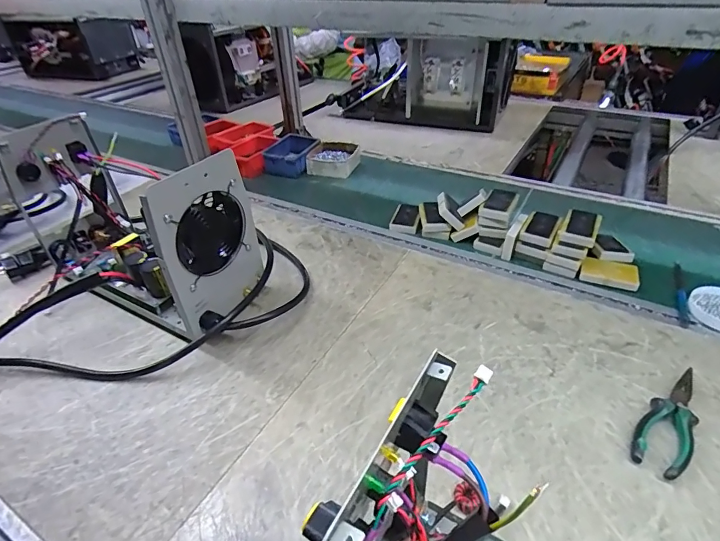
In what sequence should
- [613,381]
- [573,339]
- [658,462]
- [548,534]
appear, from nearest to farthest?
[548,534]
[658,462]
[613,381]
[573,339]

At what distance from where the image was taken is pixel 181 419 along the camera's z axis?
506 millimetres

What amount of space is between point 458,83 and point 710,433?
101.4 centimetres

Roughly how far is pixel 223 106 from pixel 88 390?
3.570ft

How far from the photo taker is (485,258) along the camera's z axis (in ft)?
2.416

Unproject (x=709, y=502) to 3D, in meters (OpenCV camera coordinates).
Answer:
(0.341, 0.226, 0.411)

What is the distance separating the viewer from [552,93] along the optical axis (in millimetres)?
1381

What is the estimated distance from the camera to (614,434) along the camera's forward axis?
0.471 m

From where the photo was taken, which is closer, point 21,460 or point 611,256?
point 21,460

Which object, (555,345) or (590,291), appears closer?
(555,345)

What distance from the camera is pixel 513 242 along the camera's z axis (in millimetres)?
710

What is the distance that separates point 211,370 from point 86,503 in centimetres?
18.8

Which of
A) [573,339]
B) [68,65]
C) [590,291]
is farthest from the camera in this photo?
[68,65]

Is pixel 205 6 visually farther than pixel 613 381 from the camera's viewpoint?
Yes

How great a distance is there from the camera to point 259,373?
22.03 inches

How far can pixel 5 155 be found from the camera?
611 mm

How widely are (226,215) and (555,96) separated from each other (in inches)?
48.88

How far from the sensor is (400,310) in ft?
2.092

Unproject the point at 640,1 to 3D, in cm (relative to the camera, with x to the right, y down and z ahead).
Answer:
(29.7, -28.4, 44.6)

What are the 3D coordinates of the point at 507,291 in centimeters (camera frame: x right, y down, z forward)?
(23.4, 3.3, 66.7)

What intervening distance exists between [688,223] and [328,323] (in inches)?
27.60

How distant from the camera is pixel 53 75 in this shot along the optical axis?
183.9cm

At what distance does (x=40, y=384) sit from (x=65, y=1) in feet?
2.839
